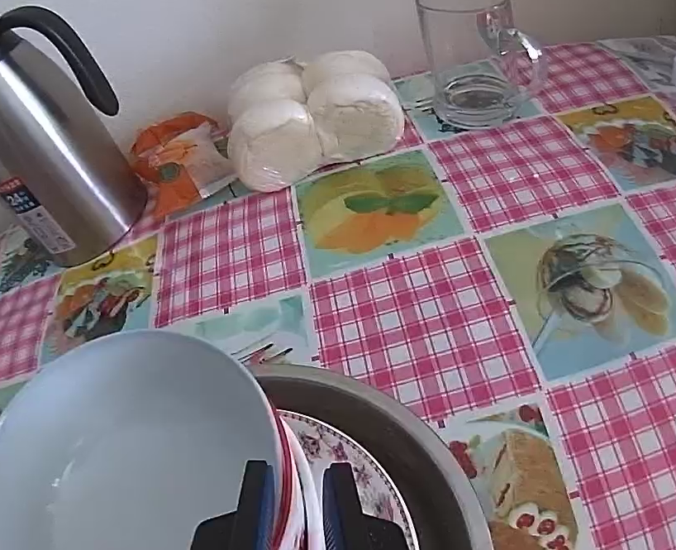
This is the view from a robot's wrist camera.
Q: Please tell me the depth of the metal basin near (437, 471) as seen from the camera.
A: 20 centimetres.
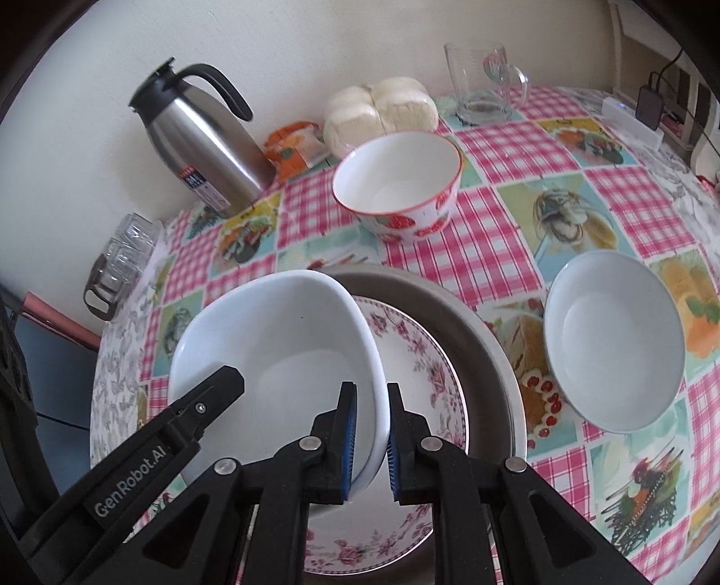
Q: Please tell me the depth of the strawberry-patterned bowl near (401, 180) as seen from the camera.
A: 26 centimetres.
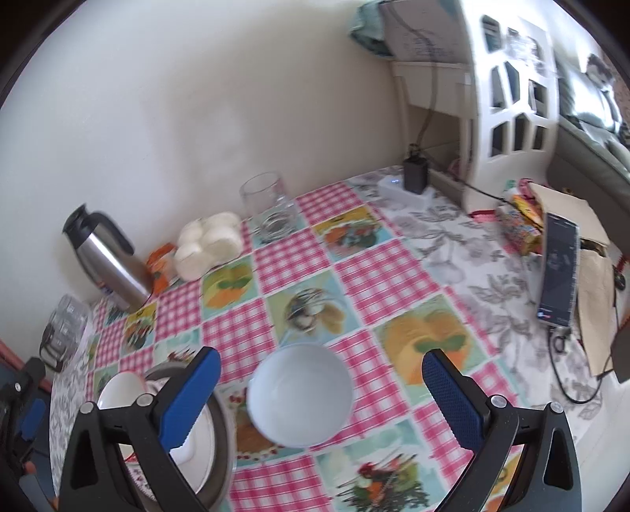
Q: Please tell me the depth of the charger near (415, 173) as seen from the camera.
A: 39 centimetres.
